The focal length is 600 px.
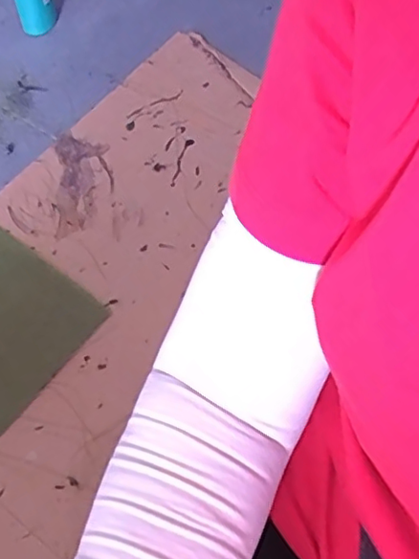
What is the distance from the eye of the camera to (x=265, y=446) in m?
0.310

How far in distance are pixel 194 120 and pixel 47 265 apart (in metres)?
0.364

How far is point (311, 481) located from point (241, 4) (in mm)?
1078

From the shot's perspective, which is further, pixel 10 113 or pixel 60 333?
pixel 10 113

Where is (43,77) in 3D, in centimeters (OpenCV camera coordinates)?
(-30.6, -37.3, 108.3)

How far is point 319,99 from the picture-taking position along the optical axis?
0.748ft

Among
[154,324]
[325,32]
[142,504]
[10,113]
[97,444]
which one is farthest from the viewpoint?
[10,113]

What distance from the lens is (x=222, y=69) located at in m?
1.091

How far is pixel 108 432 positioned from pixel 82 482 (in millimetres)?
67

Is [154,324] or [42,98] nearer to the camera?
[154,324]

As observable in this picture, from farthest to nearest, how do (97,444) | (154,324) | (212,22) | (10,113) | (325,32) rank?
(212,22) > (10,113) > (154,324) > (97,444) > (325,32)

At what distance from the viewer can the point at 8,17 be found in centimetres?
121.7

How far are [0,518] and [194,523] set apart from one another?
1.686ft

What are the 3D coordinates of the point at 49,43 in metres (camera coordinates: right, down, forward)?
(-0.305, -0.450, 1.118)

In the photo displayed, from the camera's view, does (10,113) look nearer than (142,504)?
No

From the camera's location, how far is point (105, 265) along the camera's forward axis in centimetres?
87.4

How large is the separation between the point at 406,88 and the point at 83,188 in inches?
31.22

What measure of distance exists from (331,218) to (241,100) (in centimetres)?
85.1

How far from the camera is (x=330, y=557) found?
1.023 feet

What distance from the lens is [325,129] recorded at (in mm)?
229

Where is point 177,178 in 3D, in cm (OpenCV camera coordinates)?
(-5.2, -16.2, 96.4)

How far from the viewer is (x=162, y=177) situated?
96.7cm

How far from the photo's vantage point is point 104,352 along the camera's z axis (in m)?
0.801
